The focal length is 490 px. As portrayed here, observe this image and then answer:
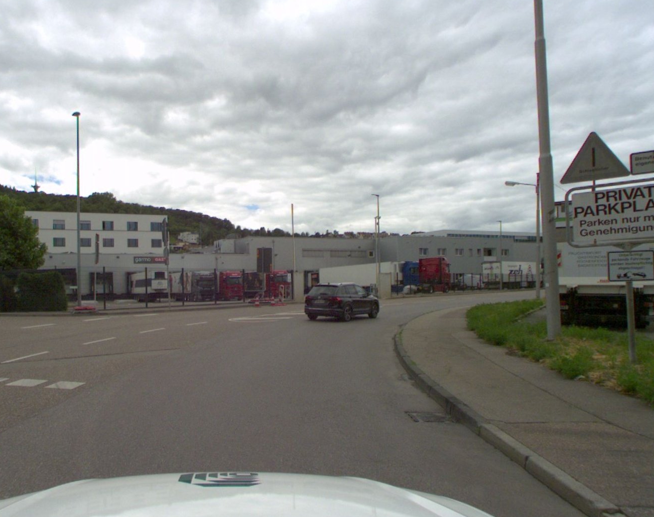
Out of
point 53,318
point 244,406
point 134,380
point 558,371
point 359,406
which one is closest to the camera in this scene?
point 244,406

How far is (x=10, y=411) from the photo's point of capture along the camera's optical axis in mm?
5048

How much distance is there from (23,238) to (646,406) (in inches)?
1529

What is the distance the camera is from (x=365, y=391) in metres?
7.64

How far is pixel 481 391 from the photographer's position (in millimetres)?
7260

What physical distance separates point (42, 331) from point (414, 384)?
11.3m

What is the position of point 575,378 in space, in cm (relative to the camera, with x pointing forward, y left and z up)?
(799, -343, -174)

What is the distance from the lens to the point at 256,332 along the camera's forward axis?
15.5 m

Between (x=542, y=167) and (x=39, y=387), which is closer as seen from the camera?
(x=39, y=387)

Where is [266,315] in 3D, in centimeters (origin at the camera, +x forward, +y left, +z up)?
(2264, 296, -265)

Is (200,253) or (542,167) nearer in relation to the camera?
(542,167)

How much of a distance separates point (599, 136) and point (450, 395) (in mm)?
4624

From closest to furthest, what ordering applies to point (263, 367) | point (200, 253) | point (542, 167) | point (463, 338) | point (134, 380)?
point (134, 380) → point (263, 367) → point (542, 167) → point (463, 338) → point (200, 253)

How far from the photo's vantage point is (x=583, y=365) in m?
8.19

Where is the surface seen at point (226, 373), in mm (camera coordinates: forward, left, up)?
(8370, 1810, -2020)

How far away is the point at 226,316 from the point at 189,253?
57732 mm

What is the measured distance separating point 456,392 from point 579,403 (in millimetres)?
1364

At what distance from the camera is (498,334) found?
12089mm

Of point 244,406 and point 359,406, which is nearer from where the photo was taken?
point 244,406

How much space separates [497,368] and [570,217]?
260 centimetres

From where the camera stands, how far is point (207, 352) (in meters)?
10.7

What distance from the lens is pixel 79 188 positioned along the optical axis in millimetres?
21543

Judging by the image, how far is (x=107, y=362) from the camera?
8.75 meters
